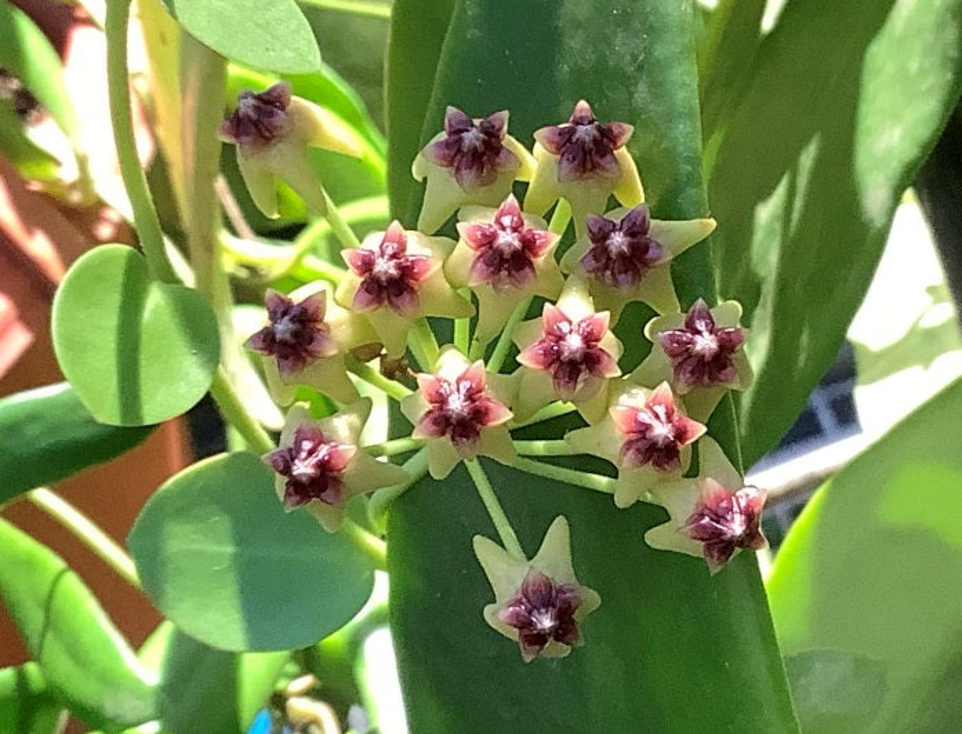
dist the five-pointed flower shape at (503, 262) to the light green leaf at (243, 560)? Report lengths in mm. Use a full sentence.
A string stretched from the five-pointed flower shape at (503, 262) to the light green leaf at (243, 560) would measure 55 millimeters.

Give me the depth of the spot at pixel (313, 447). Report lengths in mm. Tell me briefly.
The depth of the spot at pixel (313, 447) is 170 millimeters.

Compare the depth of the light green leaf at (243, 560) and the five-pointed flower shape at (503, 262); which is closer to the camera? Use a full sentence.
The nearer to the camera, of the light green leaf at (243, 560) and the five-pointed flower shape at (503, 262), is the five-pointed flower shape.

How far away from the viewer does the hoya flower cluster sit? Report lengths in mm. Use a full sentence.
Along the camera's viewing axis, the hoya flower cluster is 172 millimeters out.

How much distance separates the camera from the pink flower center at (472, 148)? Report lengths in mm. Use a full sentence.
The depth at the pink flower center at (472, 148) is 172 millimeters.

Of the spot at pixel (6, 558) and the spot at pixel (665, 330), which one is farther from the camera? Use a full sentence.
Between the spot at pixel (665, 330) and the spot at pixel (6, 558), the greater distance from the camera belongs to the spot at pixel (6, 558).

